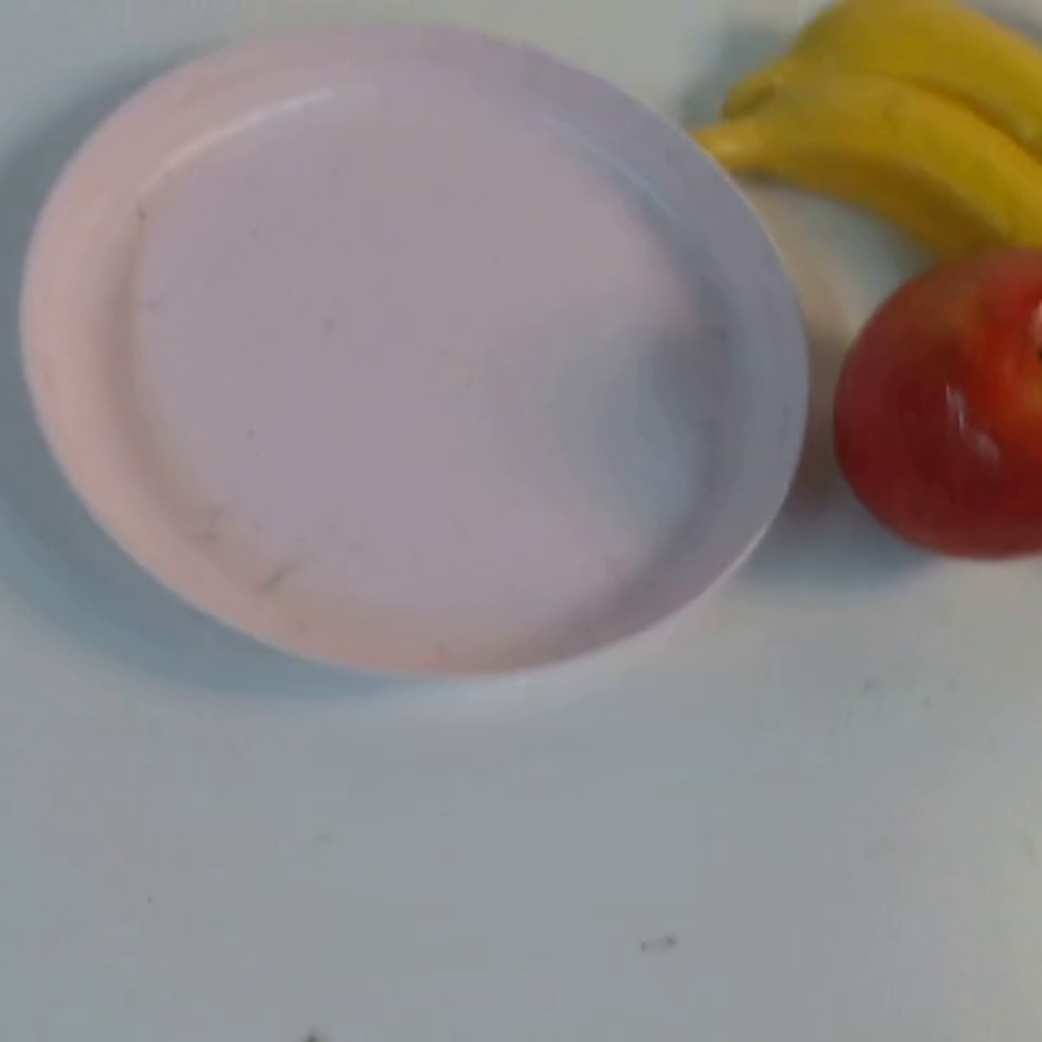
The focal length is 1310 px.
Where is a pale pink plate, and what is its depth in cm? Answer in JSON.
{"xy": [417, 346], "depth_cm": 33.3}
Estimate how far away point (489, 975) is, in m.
0.28
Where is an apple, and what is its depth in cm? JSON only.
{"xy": [1006, 389], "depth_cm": 29.5}
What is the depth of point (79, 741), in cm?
27.7
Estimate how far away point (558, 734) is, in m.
0.30
